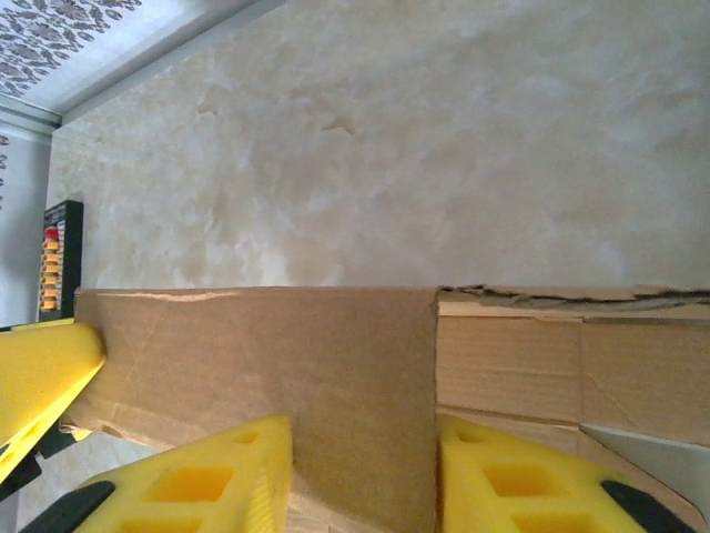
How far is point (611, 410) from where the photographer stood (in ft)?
0.602

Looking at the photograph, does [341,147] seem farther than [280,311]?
Yes

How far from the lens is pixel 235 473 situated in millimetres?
67

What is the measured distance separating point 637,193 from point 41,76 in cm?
64.4

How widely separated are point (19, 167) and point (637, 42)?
742 mm

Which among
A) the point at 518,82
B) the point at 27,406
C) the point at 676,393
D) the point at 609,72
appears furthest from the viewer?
the point at 518,82

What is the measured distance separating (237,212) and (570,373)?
10.27 inches

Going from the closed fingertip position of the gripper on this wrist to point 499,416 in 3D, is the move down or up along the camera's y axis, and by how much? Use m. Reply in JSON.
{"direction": "down", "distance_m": 0.035}

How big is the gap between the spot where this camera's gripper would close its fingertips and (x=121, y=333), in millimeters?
91

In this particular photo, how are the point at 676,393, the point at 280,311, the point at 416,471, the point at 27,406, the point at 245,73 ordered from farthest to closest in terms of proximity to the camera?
the point at 245,73 → the point at 676,393 → the point at 27,406 → the point at 280,311 → the point at 416,471

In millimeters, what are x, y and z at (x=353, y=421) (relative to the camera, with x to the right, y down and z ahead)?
(0, 29, 84)

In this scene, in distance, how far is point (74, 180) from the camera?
1.781 ft

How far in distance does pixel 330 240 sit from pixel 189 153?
19.3 cm

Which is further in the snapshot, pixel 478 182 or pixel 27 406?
pixel 478 182

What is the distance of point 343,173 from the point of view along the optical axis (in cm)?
28.8

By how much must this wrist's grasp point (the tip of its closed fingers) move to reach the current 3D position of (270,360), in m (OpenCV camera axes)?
(-0.020, -0.015, 0.005)

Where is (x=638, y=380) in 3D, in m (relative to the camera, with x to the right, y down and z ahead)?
(0.118, 0.045, 0.179)

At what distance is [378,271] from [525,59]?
5.44 inches

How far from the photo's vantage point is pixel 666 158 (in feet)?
0.604

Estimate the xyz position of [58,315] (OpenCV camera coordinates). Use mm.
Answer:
(-339, 51, 492)

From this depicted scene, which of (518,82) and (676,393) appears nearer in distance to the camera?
(676,393)

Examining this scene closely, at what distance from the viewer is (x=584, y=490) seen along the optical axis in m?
0.062

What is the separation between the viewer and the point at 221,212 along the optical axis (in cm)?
36.0

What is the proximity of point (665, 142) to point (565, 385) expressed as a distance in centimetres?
11.4

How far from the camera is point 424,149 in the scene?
0.833 ft

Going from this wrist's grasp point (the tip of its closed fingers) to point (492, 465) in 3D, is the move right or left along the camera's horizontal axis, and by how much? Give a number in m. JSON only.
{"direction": "right", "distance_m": 0.021}

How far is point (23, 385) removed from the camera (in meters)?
0.126
